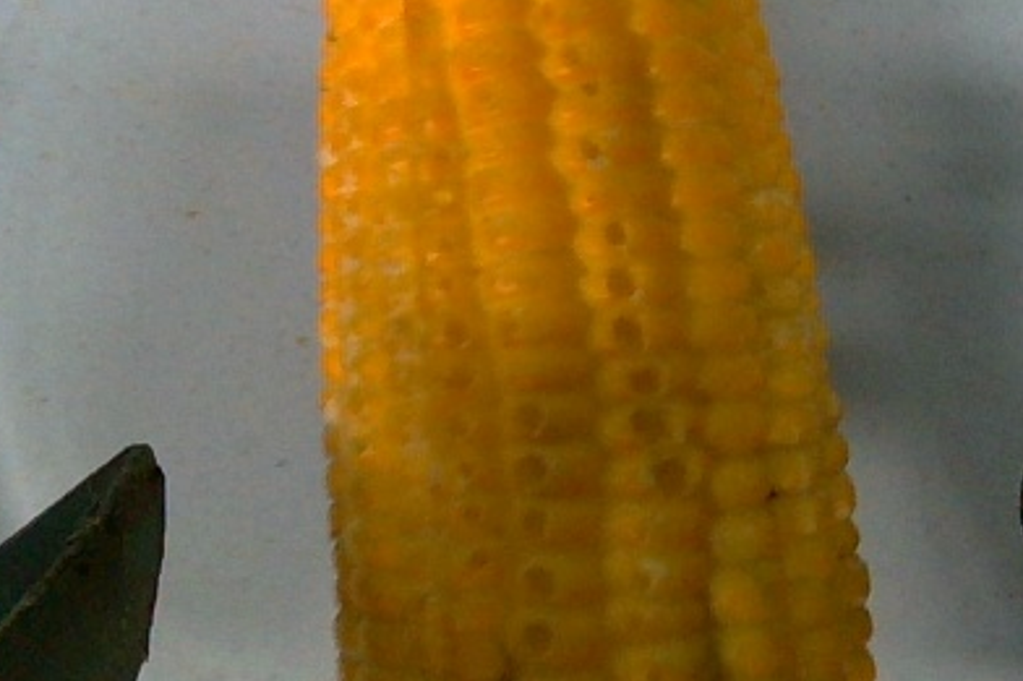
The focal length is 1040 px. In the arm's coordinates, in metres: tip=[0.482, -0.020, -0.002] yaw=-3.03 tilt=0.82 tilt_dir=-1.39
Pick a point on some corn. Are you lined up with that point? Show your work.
Corn: pixel (570, 249)
Going straight down, the gripper lands at: (586, 469)
Gap right in the image: about -0.001 m
Gap up in the image: about 0.015 m
Image right, in the arm's axes = (cos(yaw), sin(yaw)) = (cos(-3.03), sin(-3.03)) = (-0.994, -0.111)
Image up, in the arm's axes = (-sin(yaw), cos(yaw)) = (0.111, -0.994)
Move = gap right * image right + gap up * image up = -0.001 * (-0.994, -0.111) + 0.015 * (0.111, -0.994) = (0.003, -0.015) m
Target = tip + move = (0.482, -0.020) + (0.003, -0.015) = (0.485, -0.035) m
Distance to move = sqrt(0.003^2 + (-0.015)^2) = 0.015 m
Lined up (within 0.02 m)? 0.015 < 0.02, so yes
